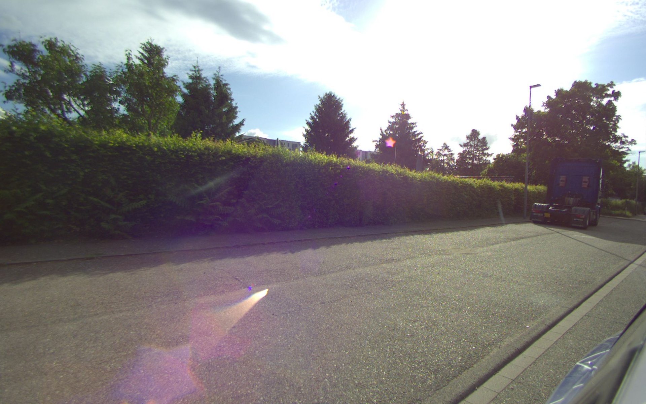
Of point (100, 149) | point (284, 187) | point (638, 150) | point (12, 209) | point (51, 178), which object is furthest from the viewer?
point (638, 150)

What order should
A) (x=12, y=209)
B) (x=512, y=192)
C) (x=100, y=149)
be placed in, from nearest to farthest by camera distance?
1. (x=12, y=209)
2. (x=100, y=149)
3. (x=512, y=192)

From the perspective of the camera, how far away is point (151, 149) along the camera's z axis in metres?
7.69

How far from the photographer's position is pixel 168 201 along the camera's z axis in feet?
25.8

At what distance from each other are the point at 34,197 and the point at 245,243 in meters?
3.91

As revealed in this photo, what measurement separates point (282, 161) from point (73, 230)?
5.20 metres

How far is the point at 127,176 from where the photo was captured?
7283 mm

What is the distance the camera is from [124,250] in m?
6.04

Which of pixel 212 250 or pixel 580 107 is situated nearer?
pixel 212 250

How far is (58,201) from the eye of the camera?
655 centimetres

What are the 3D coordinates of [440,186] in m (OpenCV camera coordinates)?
(5.70, -0.54, 15.66)

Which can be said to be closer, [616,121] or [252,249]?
[252,249]

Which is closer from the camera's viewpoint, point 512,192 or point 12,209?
point 12,209

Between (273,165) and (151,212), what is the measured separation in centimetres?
341

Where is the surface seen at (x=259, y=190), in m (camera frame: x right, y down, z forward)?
(-1.64, -0.22, 9.32)

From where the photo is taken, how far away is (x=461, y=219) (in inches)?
649

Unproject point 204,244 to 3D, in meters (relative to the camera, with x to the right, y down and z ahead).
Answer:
(-2.39, 0.94, 6.99)

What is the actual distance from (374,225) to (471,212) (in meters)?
8.76

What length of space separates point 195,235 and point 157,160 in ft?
6.11

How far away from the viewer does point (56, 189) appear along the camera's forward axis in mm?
6429

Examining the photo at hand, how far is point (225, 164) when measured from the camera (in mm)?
8673

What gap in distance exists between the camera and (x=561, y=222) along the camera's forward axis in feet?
64.8

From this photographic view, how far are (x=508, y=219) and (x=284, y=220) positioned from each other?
14.7 metres
